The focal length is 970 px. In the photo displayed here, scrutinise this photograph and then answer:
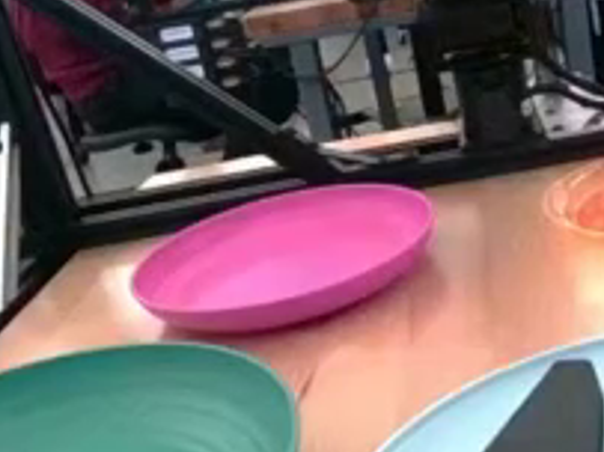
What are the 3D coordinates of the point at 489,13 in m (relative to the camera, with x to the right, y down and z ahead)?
(0.139, -0.157, 0.709)

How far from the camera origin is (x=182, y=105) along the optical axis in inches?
31.45

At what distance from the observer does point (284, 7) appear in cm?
225.4

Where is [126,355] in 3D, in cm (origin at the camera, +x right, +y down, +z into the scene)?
(-8.5, 6.5, 51.1)

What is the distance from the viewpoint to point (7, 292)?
0.737 metres

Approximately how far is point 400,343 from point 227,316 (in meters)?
0.108

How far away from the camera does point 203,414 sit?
479 mm

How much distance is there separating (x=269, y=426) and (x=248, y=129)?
39.7 cm

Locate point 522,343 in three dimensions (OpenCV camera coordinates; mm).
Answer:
(111, 59, 478)

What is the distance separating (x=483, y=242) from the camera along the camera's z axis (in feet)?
2.023

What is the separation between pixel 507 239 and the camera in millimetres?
612

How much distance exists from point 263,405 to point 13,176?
1.334ft

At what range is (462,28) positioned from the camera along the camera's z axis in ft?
2.352

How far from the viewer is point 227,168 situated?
91.8 cm

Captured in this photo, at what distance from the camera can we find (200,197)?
0.821m

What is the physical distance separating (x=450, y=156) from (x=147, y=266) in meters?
0.246
